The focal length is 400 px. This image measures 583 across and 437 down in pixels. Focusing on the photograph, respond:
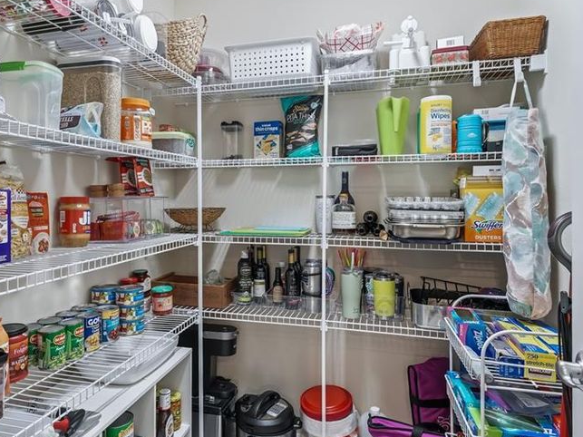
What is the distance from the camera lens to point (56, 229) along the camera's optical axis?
1389 millimetres

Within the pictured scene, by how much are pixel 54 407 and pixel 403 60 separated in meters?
1.83

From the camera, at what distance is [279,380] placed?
2.29m

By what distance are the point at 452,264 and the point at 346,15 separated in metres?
1.36

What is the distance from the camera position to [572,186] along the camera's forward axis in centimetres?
81

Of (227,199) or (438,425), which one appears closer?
(438,425)

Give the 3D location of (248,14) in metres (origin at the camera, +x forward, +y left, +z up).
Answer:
(2.21, 0.25, 1.15)

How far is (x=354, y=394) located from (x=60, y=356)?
1.54 m

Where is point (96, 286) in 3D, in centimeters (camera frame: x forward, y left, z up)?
(160, 81, -28)

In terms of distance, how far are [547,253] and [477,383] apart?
55 cm

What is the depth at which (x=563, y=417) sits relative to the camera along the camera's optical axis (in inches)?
42.4

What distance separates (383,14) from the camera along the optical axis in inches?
82.0

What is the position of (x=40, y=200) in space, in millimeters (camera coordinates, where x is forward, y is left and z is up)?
(1174, 793, 56)

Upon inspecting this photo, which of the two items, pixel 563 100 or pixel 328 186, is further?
pixel 328 186

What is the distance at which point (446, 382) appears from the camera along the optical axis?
186 cm

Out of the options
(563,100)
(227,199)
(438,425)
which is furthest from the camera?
(227,199)

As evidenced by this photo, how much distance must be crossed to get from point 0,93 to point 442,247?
5.52 ft

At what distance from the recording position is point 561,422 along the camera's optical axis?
3.59 feet

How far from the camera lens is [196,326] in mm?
1996

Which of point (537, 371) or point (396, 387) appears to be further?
point (396, 387)

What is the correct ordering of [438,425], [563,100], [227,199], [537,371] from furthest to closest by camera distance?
[227,199] > [438,425] > [563,100] > [537,371]

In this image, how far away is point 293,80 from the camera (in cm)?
188

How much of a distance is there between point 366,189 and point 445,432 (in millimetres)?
1107
